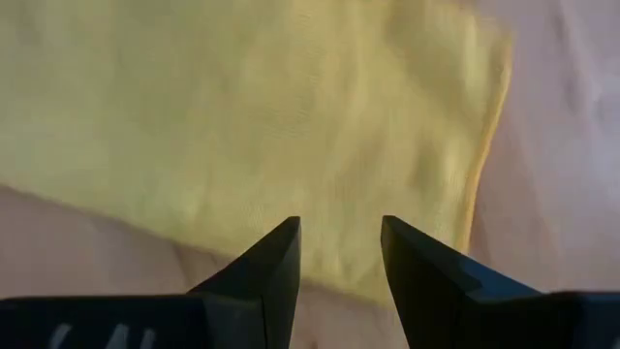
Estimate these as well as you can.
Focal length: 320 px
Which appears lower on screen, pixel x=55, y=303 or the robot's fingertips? pixel x=55, y=303
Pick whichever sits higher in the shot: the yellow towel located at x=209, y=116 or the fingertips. the yellow towel located at x=209, y=116
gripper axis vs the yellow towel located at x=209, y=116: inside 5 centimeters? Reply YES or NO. NO
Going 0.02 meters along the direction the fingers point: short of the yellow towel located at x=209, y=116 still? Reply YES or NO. YES
